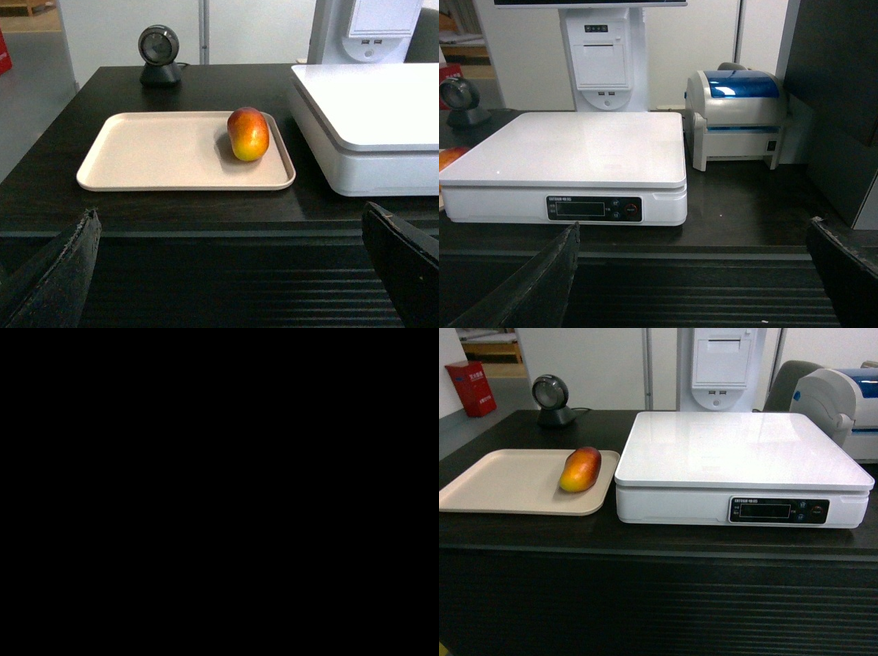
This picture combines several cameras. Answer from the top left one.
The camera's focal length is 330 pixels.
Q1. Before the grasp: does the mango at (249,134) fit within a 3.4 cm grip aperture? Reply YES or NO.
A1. NO.

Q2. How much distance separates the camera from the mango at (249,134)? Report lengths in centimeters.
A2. ~46 cm.

